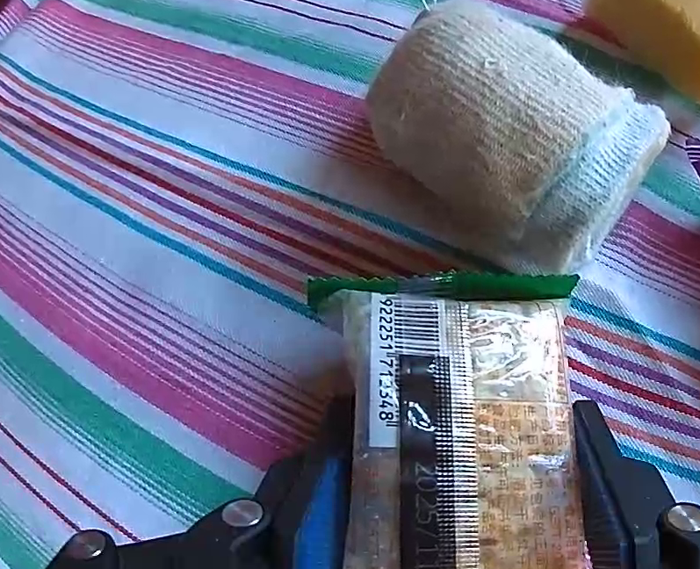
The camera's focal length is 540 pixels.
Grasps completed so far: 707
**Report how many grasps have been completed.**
707 grasps

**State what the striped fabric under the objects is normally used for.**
It looks like a tablecloth, which is normally used to cover and protect a table.

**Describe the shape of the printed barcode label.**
A long, narrow rectangle

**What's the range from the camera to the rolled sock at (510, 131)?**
10.7 cm.

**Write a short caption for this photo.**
Gripper holding a snack packet

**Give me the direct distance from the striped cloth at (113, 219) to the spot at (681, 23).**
18.5 cm.

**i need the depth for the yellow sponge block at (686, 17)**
12.8 cm.

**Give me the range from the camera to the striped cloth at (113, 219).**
15.3 cm.

